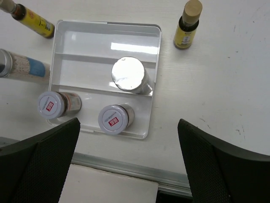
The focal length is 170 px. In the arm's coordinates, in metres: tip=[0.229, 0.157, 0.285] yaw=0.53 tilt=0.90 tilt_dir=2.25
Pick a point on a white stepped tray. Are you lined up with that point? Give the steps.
White stepped tray: pixel (85, 42)
Spot straight below the gripper: (151, 111)
Offset right in the picture ≈ -0.181 m
Offset up in the picture ≈ 0.181 m
Picture right, in the arm's axes = (cos(yaw), sin(yaw)) = (cos(0.53), sin(0.53)) = (0.863, 0.506)
Picture up, in the arm's axes = (-sin(yaw), cos(yaw)) = (-0.506, 0.863)
Move = offset right × picture right + offset up × picture up = -0.181 × (0.863, 0.506) + 0.181 × (-0.506, 0.863) = (-0.248, 0.065) m
Goal = tip + move = (0.229, 0.157) + (-0.248, 0.065) = (-0.019, 0.222) m
Distance to move = √((-0.248)² + 0.065²) = 0.256 m
Lined up (within 0.02 m)? 0.256 ≥ 0.02, so no
